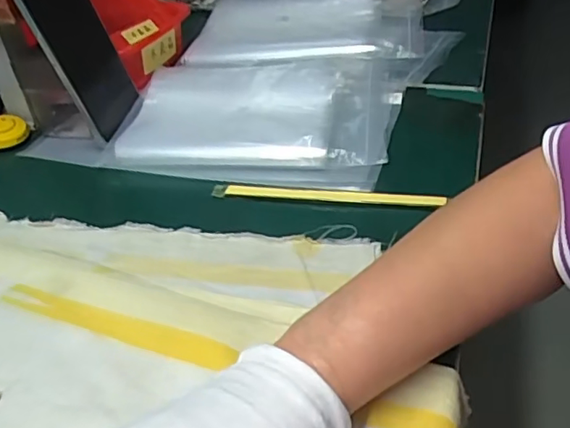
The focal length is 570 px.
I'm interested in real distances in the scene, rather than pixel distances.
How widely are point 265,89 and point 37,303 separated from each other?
281 mm

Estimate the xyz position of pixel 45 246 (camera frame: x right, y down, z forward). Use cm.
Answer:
(-17.7, 2.4, 43.1)

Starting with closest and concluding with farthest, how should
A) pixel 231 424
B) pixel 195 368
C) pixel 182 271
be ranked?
pixel 231 424 < pixel 195 368 < pixel 182 271

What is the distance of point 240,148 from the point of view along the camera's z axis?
1.617 ft

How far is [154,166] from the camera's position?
19.57 inches

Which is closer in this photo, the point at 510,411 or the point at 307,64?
the point at 307,64

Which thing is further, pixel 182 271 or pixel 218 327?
pixel 182 271

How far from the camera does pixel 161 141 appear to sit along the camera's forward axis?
50.6cm

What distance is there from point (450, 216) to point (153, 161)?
0.273 meters

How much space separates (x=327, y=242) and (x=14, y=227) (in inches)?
9.59

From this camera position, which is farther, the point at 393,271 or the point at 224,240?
the point at 224,240

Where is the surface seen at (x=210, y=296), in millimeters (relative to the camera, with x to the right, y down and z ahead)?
(-49, 54, 378)

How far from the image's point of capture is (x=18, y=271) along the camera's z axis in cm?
41.1

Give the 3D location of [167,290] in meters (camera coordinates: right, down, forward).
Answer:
(-0.078, 0.051, 0.384)

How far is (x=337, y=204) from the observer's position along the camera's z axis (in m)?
0.448

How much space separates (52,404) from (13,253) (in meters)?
0.143

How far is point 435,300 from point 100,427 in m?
0.189

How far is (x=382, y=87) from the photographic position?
568 millimetres

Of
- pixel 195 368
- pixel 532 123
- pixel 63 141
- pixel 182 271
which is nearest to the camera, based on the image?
pixel 195 368

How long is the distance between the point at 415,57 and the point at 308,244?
0.281 metres

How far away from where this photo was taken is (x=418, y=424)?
0.978 feet

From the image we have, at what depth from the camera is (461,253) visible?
0.996ft

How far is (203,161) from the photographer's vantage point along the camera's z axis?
49.3 cm
